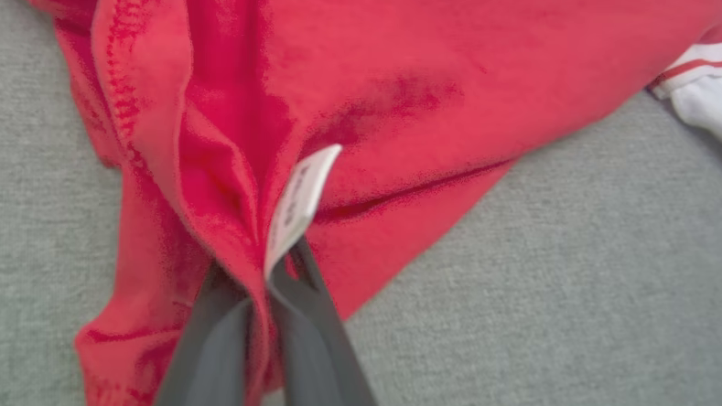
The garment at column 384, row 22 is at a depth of 0.146 meters.
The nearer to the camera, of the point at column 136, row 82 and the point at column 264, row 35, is the point at column 136, row 82.
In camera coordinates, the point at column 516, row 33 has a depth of 0.170 meters.
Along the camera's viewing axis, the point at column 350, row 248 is 0.122 meters out.
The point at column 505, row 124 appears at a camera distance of 0.154 meters.
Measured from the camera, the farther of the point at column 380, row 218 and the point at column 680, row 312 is the point at column 680, row 312.
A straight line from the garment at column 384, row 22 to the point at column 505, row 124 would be 0.051 meters long.
